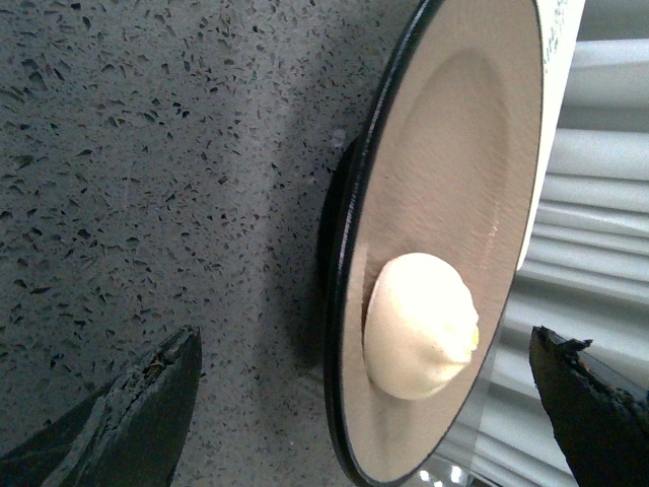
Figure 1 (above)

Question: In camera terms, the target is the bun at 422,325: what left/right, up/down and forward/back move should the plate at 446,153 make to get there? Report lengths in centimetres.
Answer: 2.8 left, 7.5 down and 6.5 back

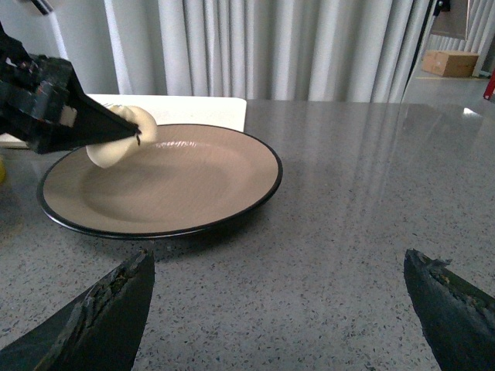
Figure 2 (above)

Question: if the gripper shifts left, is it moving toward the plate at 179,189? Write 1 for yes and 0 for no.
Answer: 1

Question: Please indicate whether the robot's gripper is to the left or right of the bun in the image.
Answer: right

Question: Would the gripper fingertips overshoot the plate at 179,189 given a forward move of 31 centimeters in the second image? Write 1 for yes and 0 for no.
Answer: 1

